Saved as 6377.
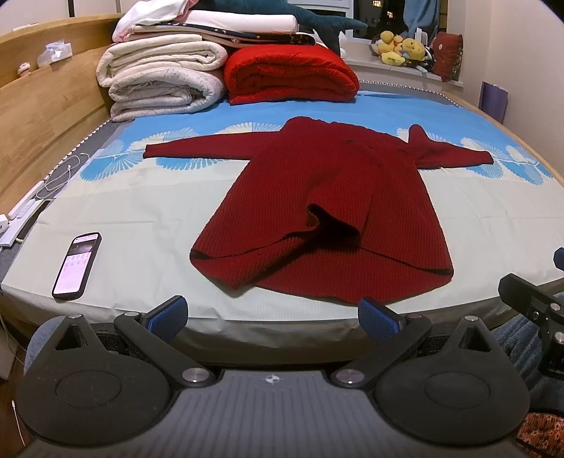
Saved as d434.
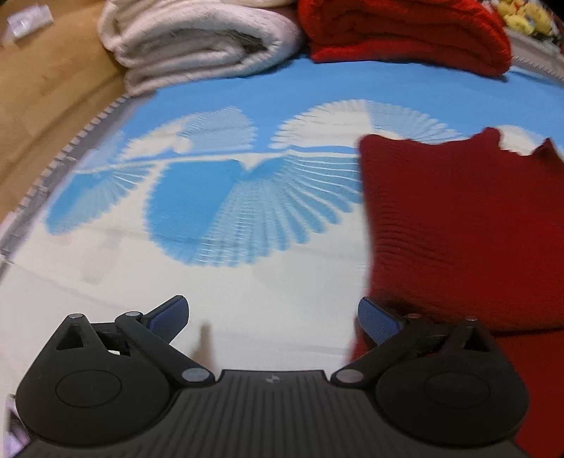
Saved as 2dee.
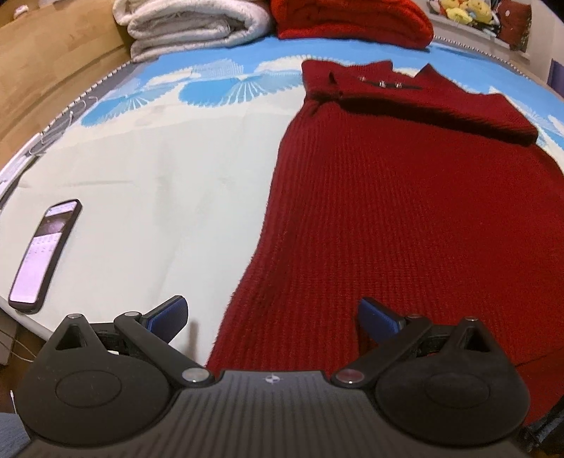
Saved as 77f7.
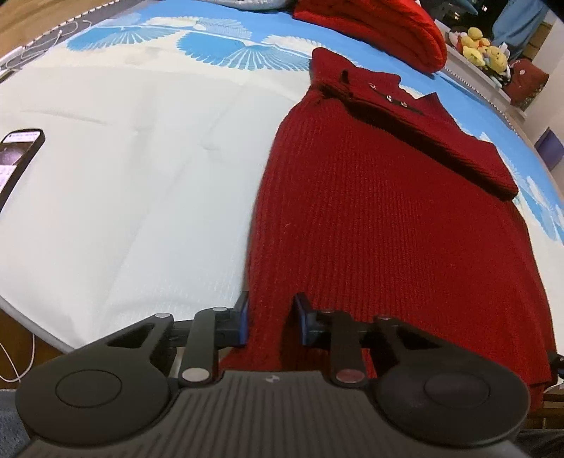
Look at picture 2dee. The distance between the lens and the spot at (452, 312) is 6.0 inches.
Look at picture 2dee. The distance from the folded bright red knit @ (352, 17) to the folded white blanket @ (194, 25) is 21.4 inches.
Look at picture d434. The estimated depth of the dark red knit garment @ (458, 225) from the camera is 6.5 inches.
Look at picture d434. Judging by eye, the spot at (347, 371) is 2.5 inches from the camera.
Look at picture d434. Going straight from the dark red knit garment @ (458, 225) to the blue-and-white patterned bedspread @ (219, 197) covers 9.1 inches.
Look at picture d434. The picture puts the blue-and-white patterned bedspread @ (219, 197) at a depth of 11.0 inches.
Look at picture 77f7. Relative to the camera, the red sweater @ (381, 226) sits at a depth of 8.5 inches.
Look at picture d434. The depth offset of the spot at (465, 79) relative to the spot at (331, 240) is 7.9 inches.
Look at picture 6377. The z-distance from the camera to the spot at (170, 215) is 19.7 inches.
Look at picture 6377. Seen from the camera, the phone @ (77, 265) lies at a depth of 15.7 inches.
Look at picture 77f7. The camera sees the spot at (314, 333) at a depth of 4.2 inches.
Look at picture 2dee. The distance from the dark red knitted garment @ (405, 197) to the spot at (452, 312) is 4.6 inches.
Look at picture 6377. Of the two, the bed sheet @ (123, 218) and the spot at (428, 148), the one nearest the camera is the bed sheet @ (123, 218).
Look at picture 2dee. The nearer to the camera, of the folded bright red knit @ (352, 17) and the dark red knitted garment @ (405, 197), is the dark red knitted garment.
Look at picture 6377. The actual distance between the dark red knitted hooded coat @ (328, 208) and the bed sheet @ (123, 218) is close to 16.5 inches.
